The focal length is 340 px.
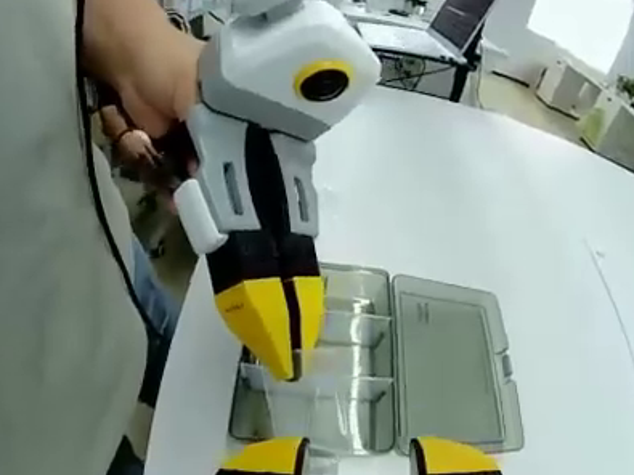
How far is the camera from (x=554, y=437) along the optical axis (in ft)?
0.758

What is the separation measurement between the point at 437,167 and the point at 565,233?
0.249 meters

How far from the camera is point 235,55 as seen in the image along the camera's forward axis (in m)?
0.129

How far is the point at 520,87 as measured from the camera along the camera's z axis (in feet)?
12.537

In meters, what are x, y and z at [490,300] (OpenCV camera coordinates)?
(0.179, 0.062, 0.314)

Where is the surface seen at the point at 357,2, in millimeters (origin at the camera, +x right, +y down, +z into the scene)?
(298, -2163, 2528)

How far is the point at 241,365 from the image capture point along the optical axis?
0.230 m

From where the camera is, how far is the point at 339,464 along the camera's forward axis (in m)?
0.222

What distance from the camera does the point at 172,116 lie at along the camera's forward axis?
0.167 meters

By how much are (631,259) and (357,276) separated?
0.580 m

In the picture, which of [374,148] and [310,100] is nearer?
[310,100]

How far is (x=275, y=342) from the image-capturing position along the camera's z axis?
0.452 feet

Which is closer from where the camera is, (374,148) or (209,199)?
(209,199)

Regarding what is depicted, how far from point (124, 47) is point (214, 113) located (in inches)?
3.92

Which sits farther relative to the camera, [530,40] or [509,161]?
[530,40]

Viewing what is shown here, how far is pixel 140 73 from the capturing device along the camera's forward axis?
0.539 ft

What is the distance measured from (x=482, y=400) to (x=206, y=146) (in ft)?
0.946
